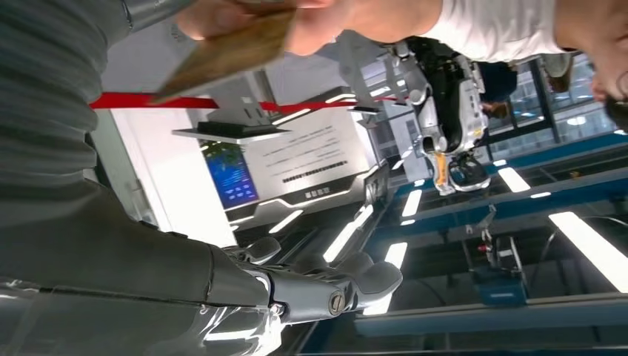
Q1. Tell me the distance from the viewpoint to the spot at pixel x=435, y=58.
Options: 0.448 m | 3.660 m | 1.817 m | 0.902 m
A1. 1.817 m

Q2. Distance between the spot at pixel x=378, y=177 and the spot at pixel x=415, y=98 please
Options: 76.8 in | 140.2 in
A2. 140.2 in

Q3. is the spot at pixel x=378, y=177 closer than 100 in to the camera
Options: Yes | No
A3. No

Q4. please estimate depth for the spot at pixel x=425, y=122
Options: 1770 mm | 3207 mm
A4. 1770 mm

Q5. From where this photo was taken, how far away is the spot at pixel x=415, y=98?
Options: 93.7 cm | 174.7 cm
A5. 174.7 cm

